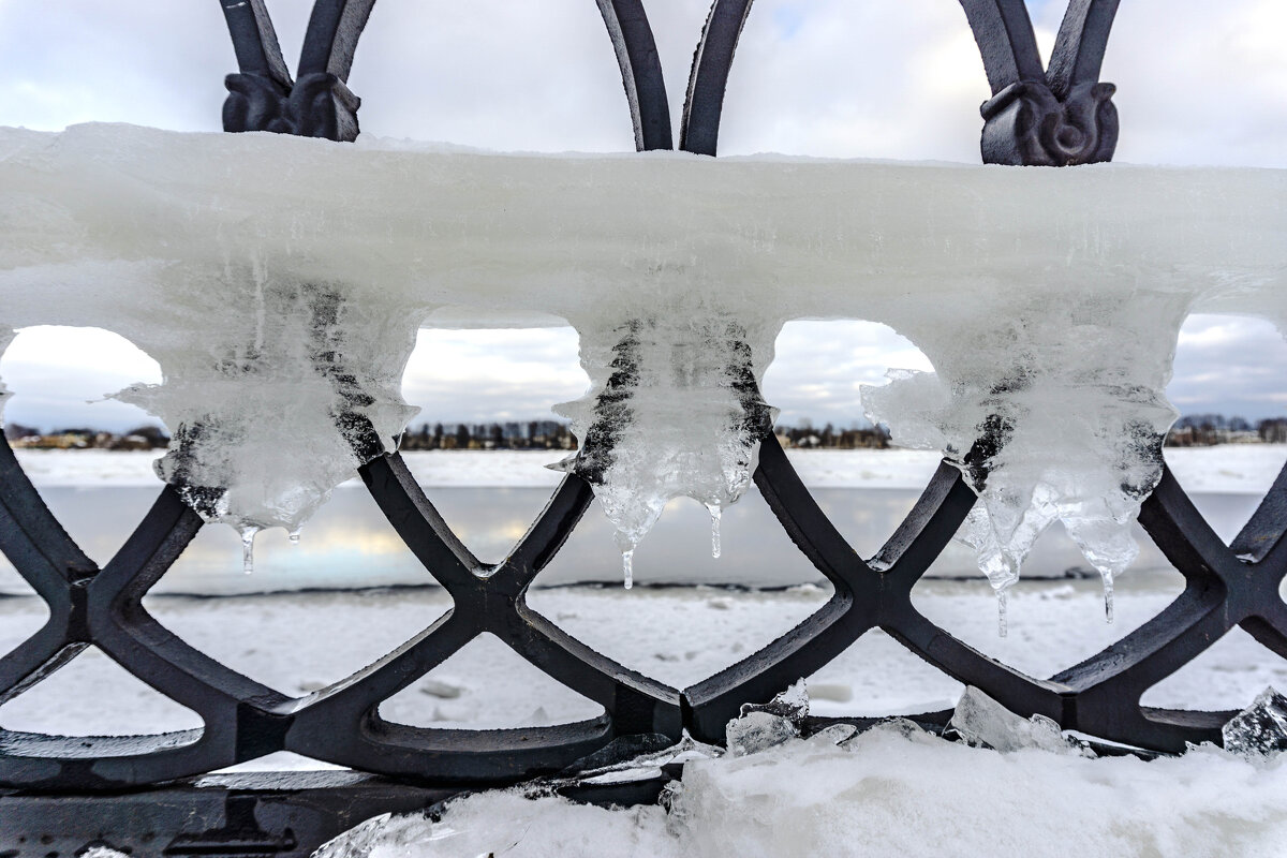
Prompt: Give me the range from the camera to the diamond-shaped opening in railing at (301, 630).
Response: 493 mm.

